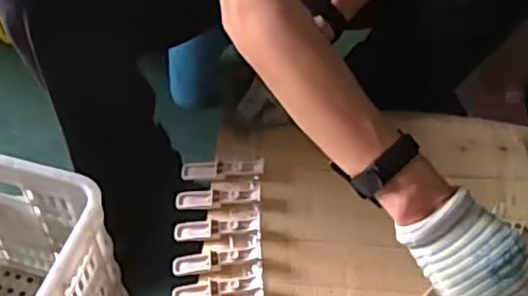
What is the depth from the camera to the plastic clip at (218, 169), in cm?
79.4
